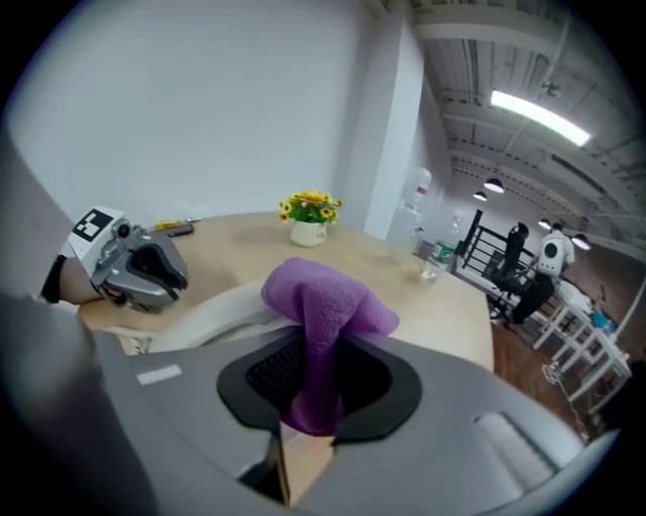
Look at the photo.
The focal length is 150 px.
point-to-point distance the cloth at column 324, row 303–the surface at column 304, row 189 (centimetres): 92.3
range to the surface at column 262, row 266 (centimetres): 36.0
range to the cloth at column 324, row 303 (centimetres): 9.2
depth of the surface at column 234, row 185 (centimetres): 61.5
range to the surface at column 336, row 285 (centimetres): 9.8
the surface at column 222, row 132 depth value (centimetres): 46.9
